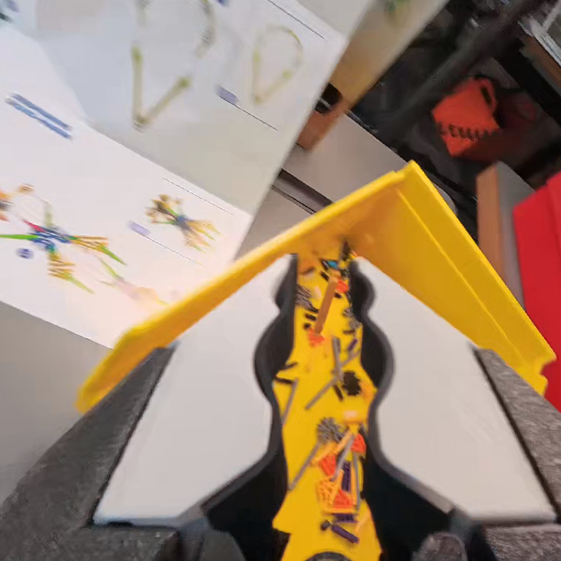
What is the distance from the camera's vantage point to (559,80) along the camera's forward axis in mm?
1403

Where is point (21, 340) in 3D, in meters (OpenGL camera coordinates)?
(-0.141, -0.036, -0.260)

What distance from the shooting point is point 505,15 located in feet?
1.367

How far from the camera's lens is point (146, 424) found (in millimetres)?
79

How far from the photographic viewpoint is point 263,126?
326 millimetres

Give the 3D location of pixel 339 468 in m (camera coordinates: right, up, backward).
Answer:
(0.046, -0.141, -0.309)

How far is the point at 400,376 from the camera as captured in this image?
0.279ft

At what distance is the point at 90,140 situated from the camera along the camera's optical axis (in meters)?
0.339

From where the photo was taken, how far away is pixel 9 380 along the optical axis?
24.8cm

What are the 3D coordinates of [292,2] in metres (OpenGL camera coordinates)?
(0.012, 0.172, -0.287)

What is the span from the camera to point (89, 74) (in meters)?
0.331

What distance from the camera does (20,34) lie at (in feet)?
1.092
